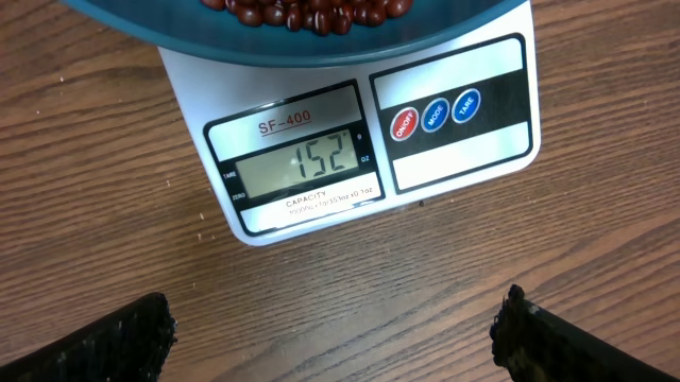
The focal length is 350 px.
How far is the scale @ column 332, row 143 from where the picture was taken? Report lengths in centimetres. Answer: 15.4 cm
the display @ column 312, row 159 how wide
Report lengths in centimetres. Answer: 1.7 cm
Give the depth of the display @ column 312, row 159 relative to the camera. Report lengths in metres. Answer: 0.155 m
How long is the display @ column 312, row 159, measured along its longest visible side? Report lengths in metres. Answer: 0.052 m
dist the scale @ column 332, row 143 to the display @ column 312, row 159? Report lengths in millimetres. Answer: 11 mm
